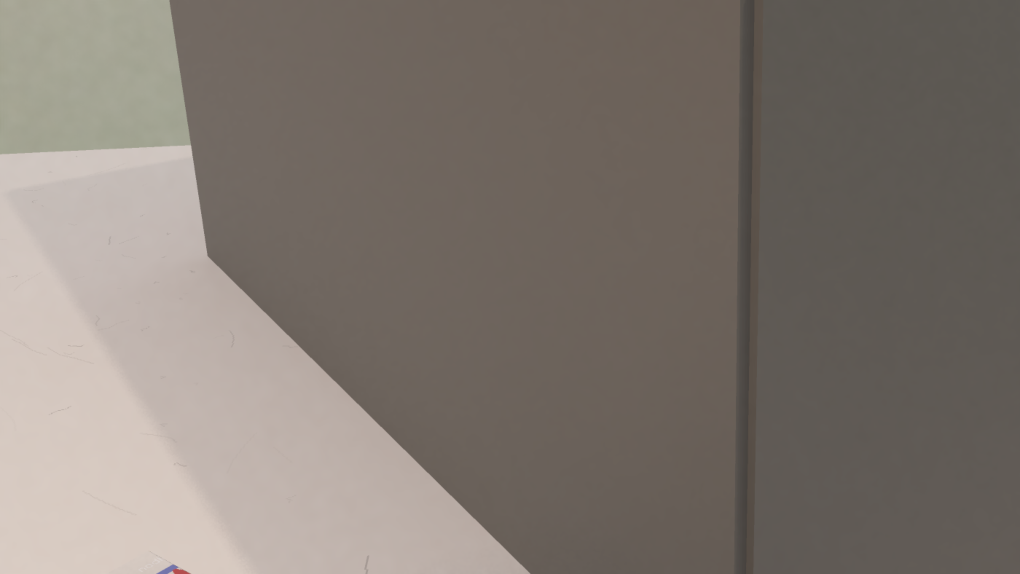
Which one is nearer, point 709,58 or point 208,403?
point 709,58

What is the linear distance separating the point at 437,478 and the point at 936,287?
0.705 ft

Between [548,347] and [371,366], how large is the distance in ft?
0.50

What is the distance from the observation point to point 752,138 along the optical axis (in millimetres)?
266

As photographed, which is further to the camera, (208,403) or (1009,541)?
(208,403)

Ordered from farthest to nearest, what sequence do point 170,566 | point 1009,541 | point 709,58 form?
point 1009,541 → point 170,566 → point 709,58

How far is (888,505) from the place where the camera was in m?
0.32

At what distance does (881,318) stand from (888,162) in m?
0.04

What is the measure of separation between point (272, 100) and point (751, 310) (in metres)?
0.31

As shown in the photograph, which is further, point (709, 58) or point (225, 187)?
point (225, 187)

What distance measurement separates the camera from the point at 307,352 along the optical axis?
574 mm

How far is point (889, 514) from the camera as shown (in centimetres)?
31.9

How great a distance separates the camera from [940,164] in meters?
0.29

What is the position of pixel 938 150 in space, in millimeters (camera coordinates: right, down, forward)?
(95, -30, 289)

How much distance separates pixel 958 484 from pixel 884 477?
0.03 meters

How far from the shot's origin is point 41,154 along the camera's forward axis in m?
0.92

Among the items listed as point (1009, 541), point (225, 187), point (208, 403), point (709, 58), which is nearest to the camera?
point (709, 58)

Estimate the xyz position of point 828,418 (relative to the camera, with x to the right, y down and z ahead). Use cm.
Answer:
(7.3, 3.0, 29.8)

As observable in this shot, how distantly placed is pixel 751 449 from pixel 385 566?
166 mm

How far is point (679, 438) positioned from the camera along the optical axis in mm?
311

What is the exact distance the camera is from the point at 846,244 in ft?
0.93

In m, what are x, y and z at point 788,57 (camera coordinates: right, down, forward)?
(0.056, -0.046, 0.261)

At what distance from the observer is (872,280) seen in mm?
292
